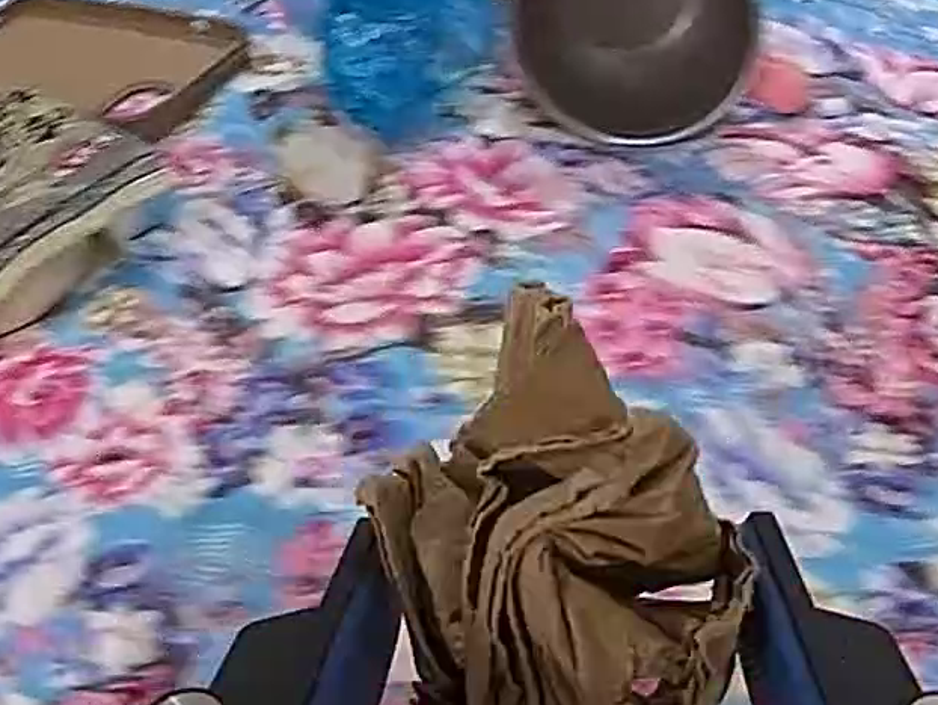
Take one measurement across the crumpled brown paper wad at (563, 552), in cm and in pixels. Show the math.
Real size ≈ 4.2 cm
Edges: (413, 687), (690, 439)
Size in pixels = √((690 - 413)² + (687 - 439)²) = 372 px
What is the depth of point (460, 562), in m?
0.10
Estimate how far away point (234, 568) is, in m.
0.17
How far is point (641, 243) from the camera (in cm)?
24.8
